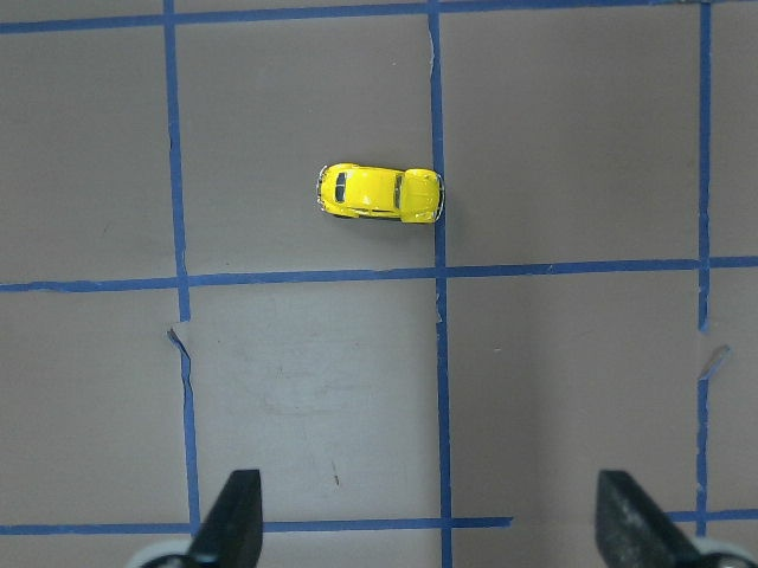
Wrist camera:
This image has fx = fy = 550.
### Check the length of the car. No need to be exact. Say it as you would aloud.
Eleven centimetres

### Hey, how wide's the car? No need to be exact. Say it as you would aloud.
Four centimetres

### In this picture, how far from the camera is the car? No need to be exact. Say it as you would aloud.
Forty-seven centimetres

